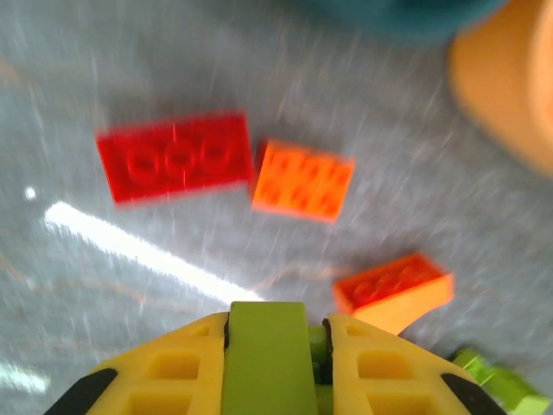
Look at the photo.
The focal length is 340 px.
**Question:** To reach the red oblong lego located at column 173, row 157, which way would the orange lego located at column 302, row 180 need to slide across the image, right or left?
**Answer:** Left

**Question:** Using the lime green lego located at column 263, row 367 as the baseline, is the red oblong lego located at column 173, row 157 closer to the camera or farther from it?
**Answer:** Farther

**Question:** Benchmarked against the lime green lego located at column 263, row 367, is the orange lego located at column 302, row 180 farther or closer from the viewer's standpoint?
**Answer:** Farther

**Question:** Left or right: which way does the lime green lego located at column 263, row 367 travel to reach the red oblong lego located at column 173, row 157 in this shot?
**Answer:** Left

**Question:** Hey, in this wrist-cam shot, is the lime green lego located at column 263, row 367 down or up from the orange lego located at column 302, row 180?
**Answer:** Down

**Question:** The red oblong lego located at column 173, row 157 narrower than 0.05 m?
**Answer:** Yes

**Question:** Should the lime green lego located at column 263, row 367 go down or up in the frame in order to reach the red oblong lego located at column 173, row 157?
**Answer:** Up

